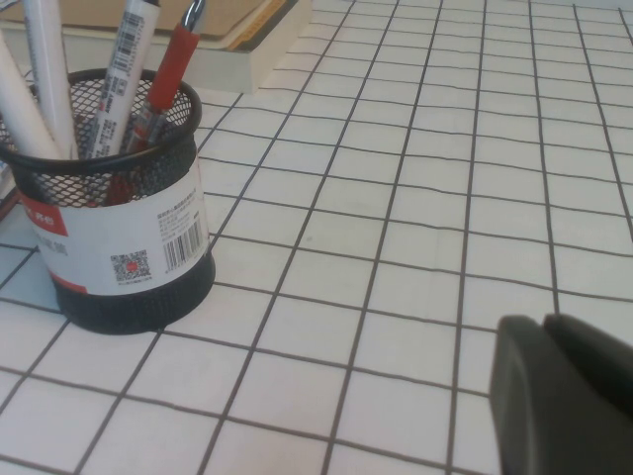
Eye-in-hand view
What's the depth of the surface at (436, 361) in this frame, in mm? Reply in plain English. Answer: The surface at (436, 361) has a depth from the camera of 284 millimetres.
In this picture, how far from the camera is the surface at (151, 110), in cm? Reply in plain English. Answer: The camera is separated from the surface at (151, 110) by 28.3 centimetres.
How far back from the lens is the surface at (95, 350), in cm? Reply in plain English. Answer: Along the camera's viewing axis, the surface at (95, 350) is 28.9 centimetres out.
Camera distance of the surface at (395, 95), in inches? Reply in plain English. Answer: Relative to the camera, the surface at (395, 95) sits at a depth of 19.7 inches.
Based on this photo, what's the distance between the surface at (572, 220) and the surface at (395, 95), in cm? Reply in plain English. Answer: The distance of the surface at (572, 220) from the surface at (395, 95) is about 19.3 centimetres.
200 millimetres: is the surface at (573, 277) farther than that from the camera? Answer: Yes
